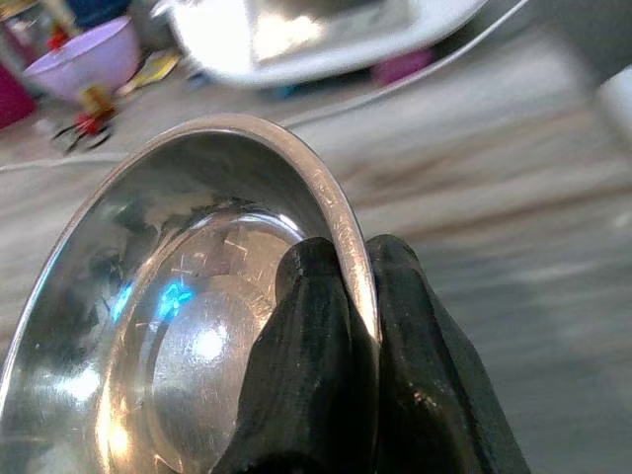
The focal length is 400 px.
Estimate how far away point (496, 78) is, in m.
0.21
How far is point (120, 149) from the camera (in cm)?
34.7
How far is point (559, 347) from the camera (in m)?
0.11
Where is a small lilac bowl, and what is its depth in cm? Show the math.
Position in the image: (102, 56)
Endpoints: (42, 88), (137, 43)
Apparent span = √((137 - 42)² + (88 - 43)²) = 105 px
True span ≈ 12.0 cm
Distance from the camera = focal length × true span / apparent span = 400 × 12.0 / 105 = 45.7 cm
